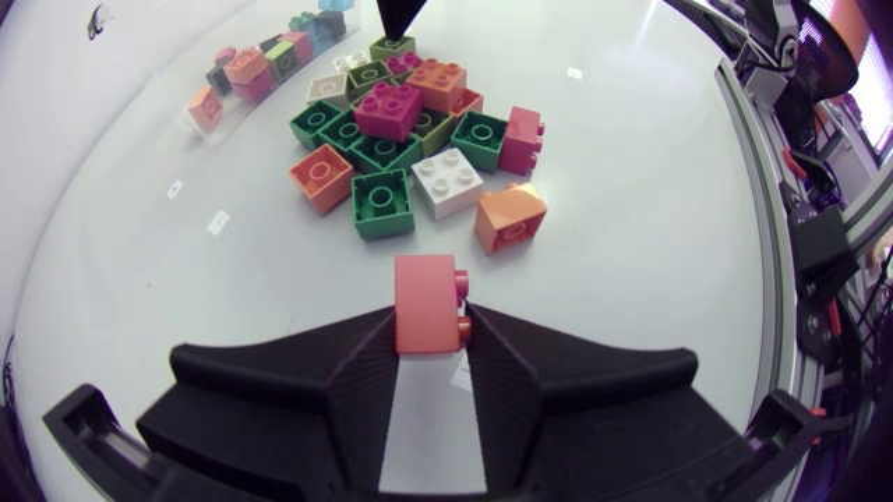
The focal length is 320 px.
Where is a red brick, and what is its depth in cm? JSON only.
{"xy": [429, 303], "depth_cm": 9.3}
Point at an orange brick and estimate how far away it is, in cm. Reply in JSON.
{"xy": [509, 216], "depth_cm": 15.3}
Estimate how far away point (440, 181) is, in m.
0.175
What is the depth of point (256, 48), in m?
0.217
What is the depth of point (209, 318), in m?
0.160
